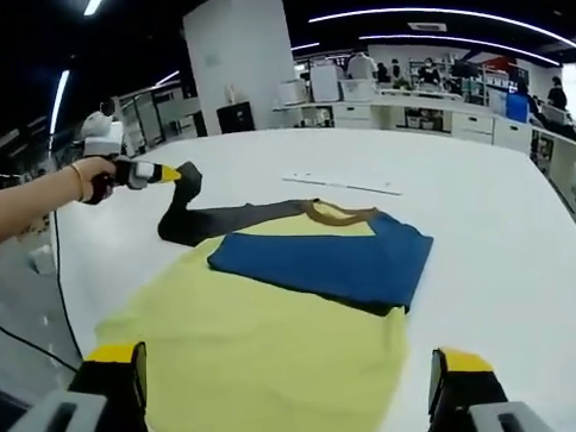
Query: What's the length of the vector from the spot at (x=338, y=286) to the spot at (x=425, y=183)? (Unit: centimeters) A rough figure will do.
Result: I get 36 centimeters.
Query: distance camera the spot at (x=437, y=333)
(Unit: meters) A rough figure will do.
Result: The spot at (x=437, y=333) sits about 0.21 meters away.
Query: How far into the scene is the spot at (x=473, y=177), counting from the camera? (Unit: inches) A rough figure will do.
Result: It's 20 inches away.
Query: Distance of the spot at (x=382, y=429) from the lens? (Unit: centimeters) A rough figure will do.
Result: Depth: 14 centimeters.
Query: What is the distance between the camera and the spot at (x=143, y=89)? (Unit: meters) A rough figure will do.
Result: The camera is 5.04 meters from the spot at (x=143, y=89).
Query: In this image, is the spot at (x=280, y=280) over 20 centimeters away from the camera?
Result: yep
